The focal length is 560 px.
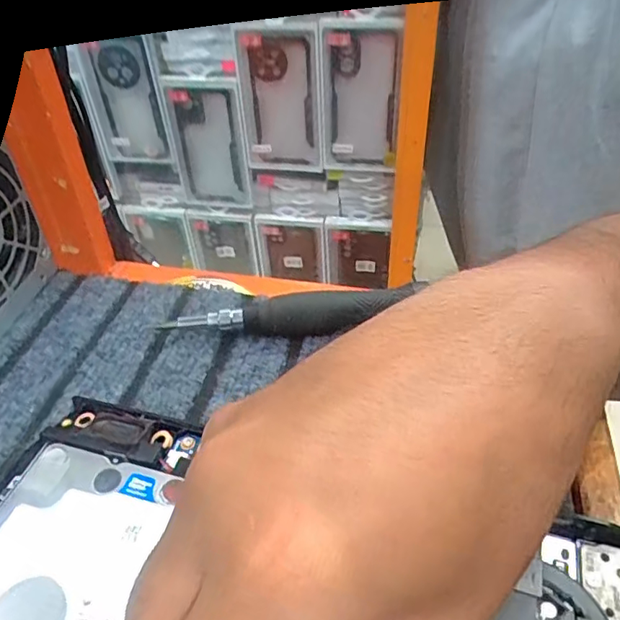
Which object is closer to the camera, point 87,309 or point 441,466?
point 441,466

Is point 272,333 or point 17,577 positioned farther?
point 272,333

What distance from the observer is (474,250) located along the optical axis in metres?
0.880

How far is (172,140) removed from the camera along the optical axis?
794mm

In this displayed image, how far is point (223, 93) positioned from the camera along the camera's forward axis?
72.8cm

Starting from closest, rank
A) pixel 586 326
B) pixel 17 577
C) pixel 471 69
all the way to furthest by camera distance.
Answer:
pixel 586 326 → pixel 17 577 → pixel 471 69

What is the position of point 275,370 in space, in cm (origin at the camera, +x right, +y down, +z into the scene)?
(-1.7, 3.0, 27.6)

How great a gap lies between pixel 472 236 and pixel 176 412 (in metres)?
0.688

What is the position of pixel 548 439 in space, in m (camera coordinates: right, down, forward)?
(0.051, 0.028, 0.119)

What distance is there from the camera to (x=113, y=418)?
0.773 ft

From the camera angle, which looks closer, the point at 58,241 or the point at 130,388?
the point at 130,388

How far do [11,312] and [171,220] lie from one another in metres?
0.609

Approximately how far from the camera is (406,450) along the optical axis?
0.111 meters

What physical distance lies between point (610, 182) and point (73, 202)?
2.100ft

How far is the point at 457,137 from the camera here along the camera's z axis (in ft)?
2.742

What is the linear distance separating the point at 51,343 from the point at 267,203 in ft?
1.957

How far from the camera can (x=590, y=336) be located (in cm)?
13.5

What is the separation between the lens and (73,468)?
0.216 meters

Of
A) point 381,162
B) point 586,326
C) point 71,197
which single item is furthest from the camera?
point 381,162

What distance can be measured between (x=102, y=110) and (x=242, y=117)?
0.667ft

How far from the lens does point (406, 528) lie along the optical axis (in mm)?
104

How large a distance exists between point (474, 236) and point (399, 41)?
1.067 ft

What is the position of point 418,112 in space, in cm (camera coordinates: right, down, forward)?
(15.0, -27.4, 77.2)
